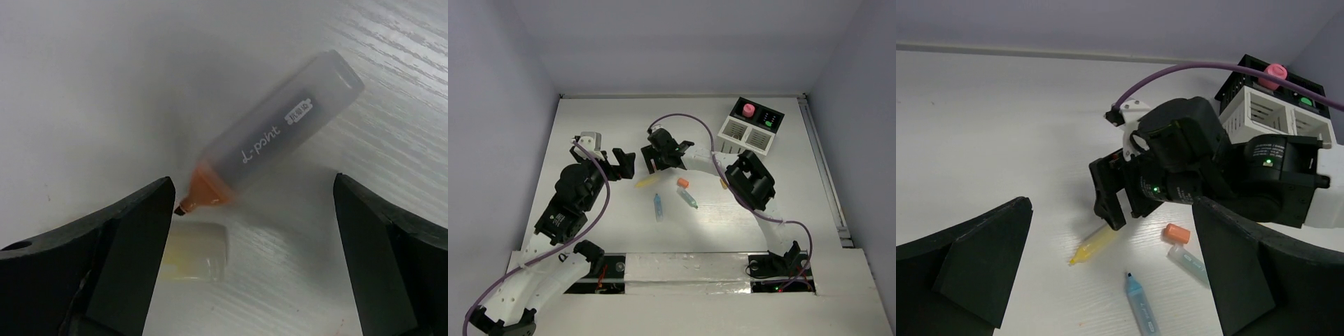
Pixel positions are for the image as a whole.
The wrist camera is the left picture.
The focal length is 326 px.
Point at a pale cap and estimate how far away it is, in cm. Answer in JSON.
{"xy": [195, 250], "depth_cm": 15.8}
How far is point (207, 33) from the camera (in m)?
0.14
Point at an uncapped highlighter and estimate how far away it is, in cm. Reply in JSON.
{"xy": [275, 127], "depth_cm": 14.7}
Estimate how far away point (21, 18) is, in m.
0.15
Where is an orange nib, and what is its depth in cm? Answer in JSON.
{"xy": [201, 189], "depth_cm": 14.8}
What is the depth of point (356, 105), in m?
0.14
